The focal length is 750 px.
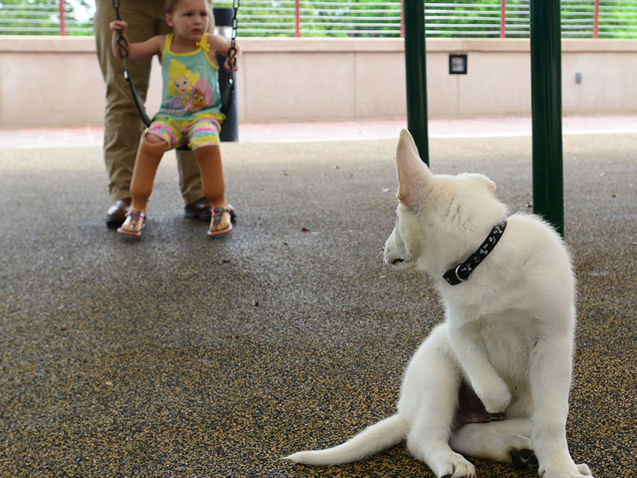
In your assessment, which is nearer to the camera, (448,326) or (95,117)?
(448,326)

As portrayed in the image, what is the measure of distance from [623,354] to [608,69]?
1265 centimetres

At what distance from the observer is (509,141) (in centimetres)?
866

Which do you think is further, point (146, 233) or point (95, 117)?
point (95, 117)

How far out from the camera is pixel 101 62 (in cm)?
447

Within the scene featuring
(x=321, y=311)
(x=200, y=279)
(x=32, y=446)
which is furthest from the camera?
(x=200, y=279)

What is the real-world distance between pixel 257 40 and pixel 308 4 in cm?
156

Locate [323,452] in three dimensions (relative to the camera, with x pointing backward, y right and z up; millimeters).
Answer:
(-1661, 12, -473)

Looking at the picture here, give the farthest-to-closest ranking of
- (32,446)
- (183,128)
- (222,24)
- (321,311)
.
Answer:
(222,24) → (183,128) → (321,311) → (32,446)

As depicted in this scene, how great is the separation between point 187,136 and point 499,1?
38.6 ft

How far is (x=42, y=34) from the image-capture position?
12.5 metres

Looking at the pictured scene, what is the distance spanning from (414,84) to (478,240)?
68.2 inches

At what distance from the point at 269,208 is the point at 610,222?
2.11m

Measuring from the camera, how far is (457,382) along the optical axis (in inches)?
65.1

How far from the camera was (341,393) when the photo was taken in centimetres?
206

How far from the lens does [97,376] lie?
2.27m

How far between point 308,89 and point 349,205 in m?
8.03

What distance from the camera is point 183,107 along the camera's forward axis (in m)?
4.05

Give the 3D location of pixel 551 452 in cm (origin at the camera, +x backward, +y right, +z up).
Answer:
(-148, 46, -42)

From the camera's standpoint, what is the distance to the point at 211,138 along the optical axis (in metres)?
3.92

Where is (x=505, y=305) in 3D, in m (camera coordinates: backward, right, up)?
(-1.50, 0.38, -0.13)

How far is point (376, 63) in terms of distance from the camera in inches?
505
